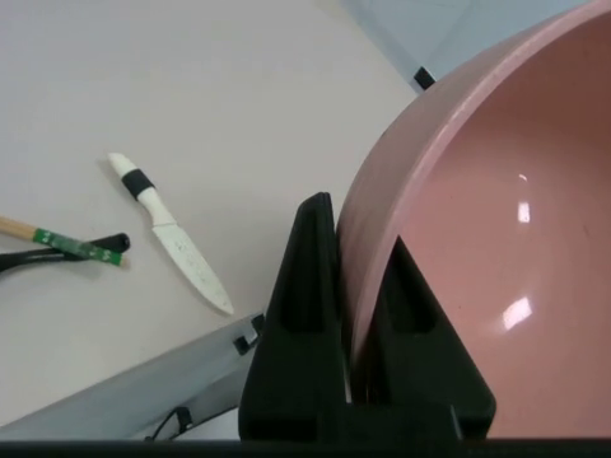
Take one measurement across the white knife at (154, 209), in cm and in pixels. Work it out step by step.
Real size ≈ 19.9 cm
Opposite edges: (114, 152), (226, 313)
Size in pixels = √((226 - 114)² + (313 - 152)²) = 196 px
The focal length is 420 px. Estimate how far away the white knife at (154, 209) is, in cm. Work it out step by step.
Depth = focal length × real size / size in pixels = 420 × 19.9 / 196 = 42.6 cm
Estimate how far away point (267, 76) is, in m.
0.623
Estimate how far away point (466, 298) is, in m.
0.167
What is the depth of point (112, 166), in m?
0.417
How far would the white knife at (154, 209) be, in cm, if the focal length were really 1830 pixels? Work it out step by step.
Depth = focal length × real size / size in pixels = 1830 × 19.9 / 196 = 185.8 cm
